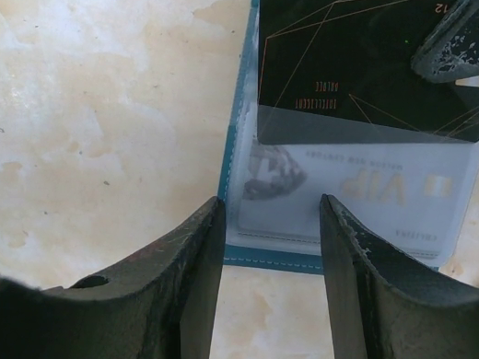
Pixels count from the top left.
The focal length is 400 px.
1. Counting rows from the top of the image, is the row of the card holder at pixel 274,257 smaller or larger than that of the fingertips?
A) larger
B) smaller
A)
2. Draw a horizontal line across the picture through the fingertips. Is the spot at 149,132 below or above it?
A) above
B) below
A)
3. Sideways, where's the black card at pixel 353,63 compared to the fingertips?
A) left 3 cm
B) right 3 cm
B)
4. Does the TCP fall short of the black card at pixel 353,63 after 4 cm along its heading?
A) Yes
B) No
B)
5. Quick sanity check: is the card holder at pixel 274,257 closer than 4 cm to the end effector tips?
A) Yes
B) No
A)
